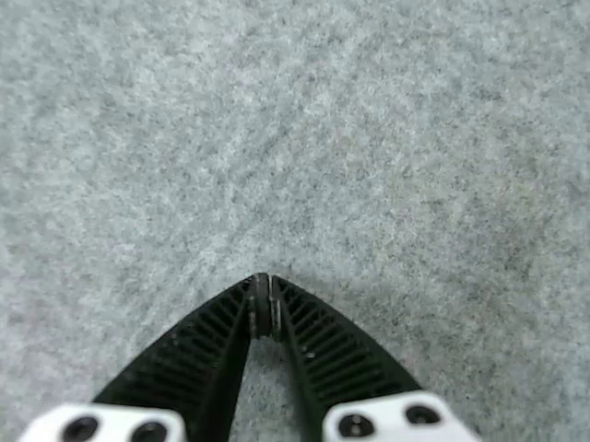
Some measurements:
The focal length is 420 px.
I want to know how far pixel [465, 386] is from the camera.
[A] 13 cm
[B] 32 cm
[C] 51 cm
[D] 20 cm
[A] 13 cm
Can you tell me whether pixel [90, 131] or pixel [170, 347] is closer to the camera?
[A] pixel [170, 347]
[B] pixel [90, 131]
[A] pixel [170, 347]
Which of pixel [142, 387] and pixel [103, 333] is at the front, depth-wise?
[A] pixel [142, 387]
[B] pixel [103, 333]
[A] pixel [142, 387]
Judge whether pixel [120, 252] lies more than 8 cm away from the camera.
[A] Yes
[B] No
[A] Yes
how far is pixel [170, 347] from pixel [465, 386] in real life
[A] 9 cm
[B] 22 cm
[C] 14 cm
[A] 9 cm
